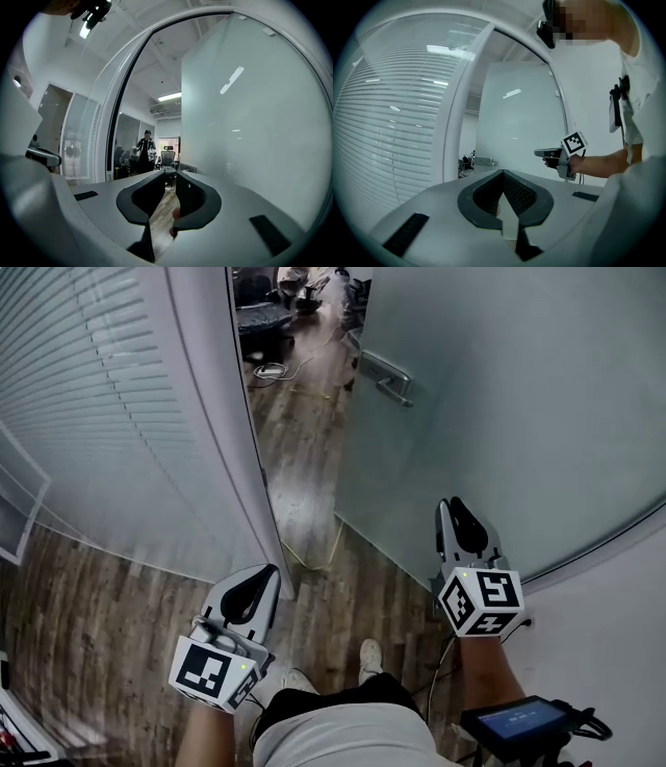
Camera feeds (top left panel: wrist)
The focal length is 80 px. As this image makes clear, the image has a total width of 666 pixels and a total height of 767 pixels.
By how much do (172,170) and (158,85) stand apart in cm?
306.8

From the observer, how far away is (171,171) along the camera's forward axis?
2.307 m

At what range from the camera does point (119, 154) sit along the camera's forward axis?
2498 mm

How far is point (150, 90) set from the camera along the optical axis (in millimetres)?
2993

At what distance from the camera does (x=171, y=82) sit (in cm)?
253.4

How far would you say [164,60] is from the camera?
1.667m

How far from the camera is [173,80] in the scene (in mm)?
2350

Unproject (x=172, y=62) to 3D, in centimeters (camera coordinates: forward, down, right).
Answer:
(172.3, -191.0, 11.4)

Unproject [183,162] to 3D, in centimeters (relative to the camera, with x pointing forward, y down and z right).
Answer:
(62.9, 25.6, 12.7)

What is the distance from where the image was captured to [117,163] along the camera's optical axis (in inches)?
92.48

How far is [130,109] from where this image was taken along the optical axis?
2978 millimetres

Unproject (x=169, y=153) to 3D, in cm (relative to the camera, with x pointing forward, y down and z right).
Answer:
(273.4, 73.2, 5.7)

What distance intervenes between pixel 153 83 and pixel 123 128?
2.039 m

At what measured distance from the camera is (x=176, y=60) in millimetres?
1648
